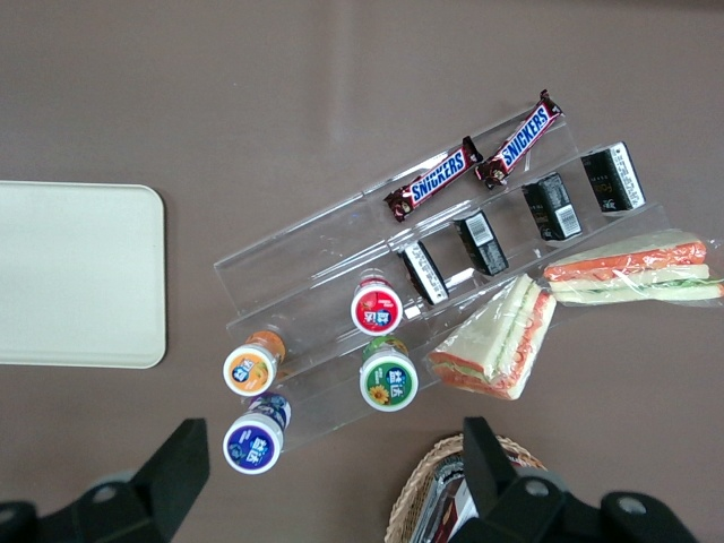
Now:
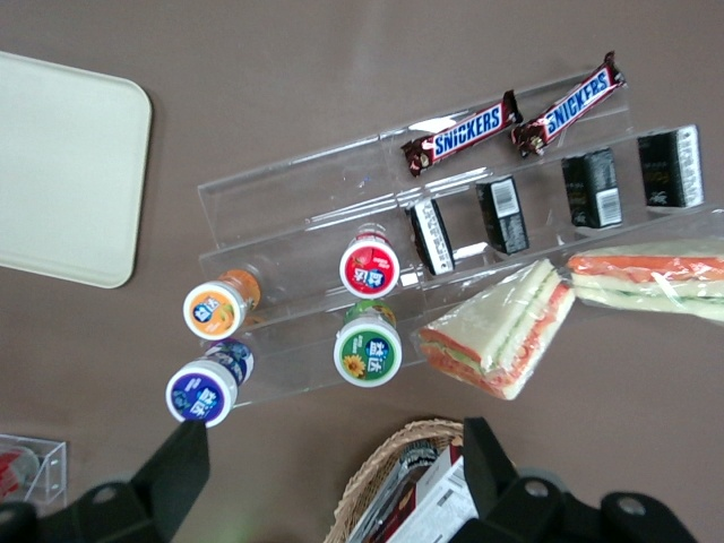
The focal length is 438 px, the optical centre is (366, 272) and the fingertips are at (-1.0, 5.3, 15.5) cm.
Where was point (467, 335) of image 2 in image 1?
[469, 351]
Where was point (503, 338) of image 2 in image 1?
[499, 348]
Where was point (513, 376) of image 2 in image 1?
[513, 378]
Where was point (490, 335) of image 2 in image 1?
[488, 347]
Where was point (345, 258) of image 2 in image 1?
[354, 304]
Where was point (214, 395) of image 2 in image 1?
[264, 442]
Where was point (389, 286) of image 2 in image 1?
[396, 321]
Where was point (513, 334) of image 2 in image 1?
[506, 343]
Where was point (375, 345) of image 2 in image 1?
[393, 374]
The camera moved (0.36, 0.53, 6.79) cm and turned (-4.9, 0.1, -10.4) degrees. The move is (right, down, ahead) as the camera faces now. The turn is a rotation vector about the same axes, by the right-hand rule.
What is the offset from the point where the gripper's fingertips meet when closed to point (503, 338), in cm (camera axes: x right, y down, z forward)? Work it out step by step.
Same point in image 1: (499, 348)
Lens distortion: small
Without the rotation = (499, 348) rotated by (4.9, -0.1, 10.4) degrees = (484, 332)
Disparity in x = 484 − 503 = -19 px
Pixels from centre = 484 − 366 = 118 px
Depth = (focal length × move right − pixels from centre × move ahead) / disparity = (438 × 0.36 − 118 × 6.79) / (-19) = (157.68 − 801.22) / (-19) = -643.54 / (-19) = 33.9 cm
Right of the camera = (x − centre x) × depth / focal length = (503 − 366) × 33.9 / 438 = 10.6 cm
Down from the camera = (y − centre y) × depth / focal length = (338 − 272) × 33.9 / 438 = 5.1 cm
From the fingertips = (right, down, depth) − fingertips = (10.6, 5.1, 33.9) − (-1.0, 5.3, 15.5) = (11.6, -0.2, 18.4) cm
Is that point where the fingertips would close? no
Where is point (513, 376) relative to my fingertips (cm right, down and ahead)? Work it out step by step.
Same point in image 1: (513, 378)
Lens distortion: small
Without the rotation = (513, 378) rotated by (4.9, -0.1, 10.4) degrees = (492, 363)
Disparity in x = 492 − 513 = -21 px
Pixels from centre = 492 − 366 = 126 px
Depth = (focal length × move right − pixels from centre × move ahead) / disparity = (438 × 0.36 − 126 × 6.79) / (-21) = (157.68 − 855.54) / (-21) = -697.86 / (-21) = 33.2 cm
Right of the camera = (x − centre x) × depth / focal length = (513 − 366) × 33.2 / 438 = 11.1 cm
Down from the camera = (y − centre y) × depth / focal length = (376 − 272) × 33.2 / 438 = 7.9 cm
From the fingertips = (right, down, depth) − fingertips = (11.1, 7.9, 33.2) − (-1.0, 5.3, 15.5) = (12.1, 2.6, 17.7) cm
Is that point where the fingertips would close? no
